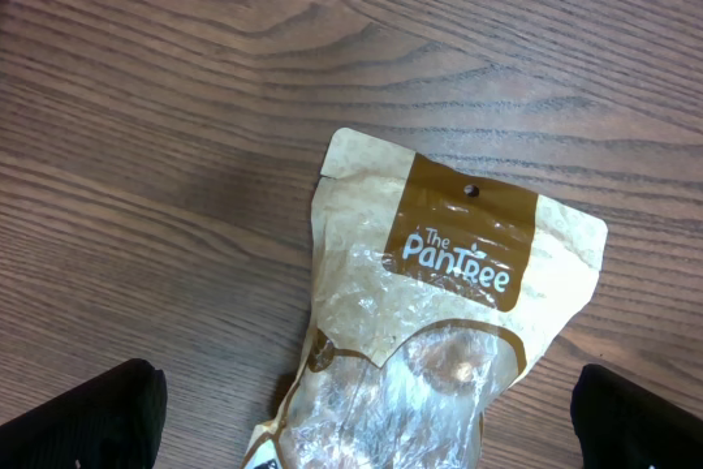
end effector approach offset of the packet: 109 millimetres
hand lateral shift for the packet: right by 48 millimetres
